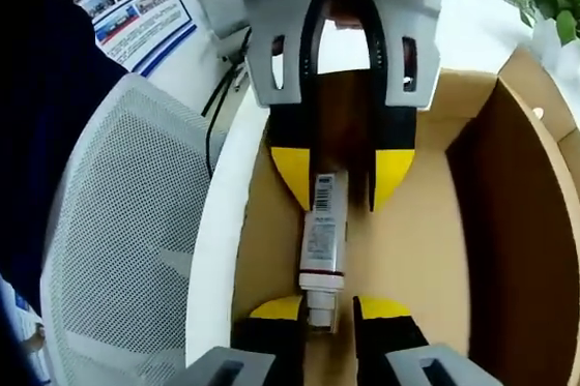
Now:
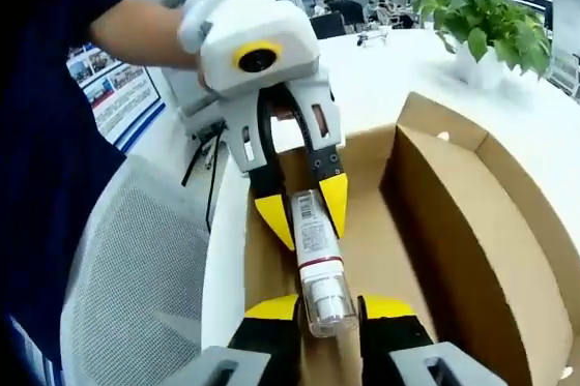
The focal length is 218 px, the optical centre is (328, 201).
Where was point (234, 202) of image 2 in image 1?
[251, 131]
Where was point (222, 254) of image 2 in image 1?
[224, 198]
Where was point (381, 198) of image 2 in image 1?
[447, 165]
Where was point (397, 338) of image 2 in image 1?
on the gripper
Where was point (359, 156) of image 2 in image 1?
[437, 102]
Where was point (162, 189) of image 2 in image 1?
[161, 113]
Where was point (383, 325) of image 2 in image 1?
on the gripper
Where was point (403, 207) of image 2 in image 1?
[473, 186]
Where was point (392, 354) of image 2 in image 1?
on the gripper
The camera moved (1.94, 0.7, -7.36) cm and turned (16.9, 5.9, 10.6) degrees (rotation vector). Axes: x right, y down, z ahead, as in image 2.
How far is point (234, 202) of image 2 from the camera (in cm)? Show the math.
Match in image 1: (251, 131)
Lens distortion: too large to triangulate
Estimated depth ~ 32.0 cm
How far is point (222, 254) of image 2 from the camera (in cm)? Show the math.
Match in image 1: (224, 198)
Lens distortion: too large to triangulate
Estimated depth ~ 26.2 cm
